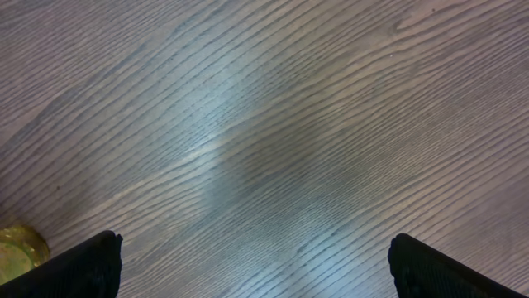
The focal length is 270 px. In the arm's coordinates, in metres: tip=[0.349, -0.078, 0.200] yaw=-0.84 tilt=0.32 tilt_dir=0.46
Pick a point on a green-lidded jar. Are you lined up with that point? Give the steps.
Green-lidded jar: pixel (25, 252)
Going straight down, the gripper lands at: (247, 156)
Gap right in the image ≈ -0.220 m
Gap up in the image ≈ -0.089 m
Image right, in the arm's axes = (cos(yaw), sin(yaw)) = (cos(-0.84), sin(-0.84)) = (0.667, -0.745)
Image up, in the arm's axes = (-sin(yaw), cos(yaw)) = (0.745, 0.667)
Move = gap right × image right + gap up × image up = -0.220 × (0.667, -0.745) + (-0.089) × (0.745, 0.667) = (-0.213, 0.105) m
Goal = tip + move = (0.349, -0.078) + (-0.213, 0.105) = (0.136, 0.027) m
Distance to move = √((-0.213)² + 0.105²) = 0.237 m
Lined up (within 0.02 m)? 0.237 ≥ 0.02, so no
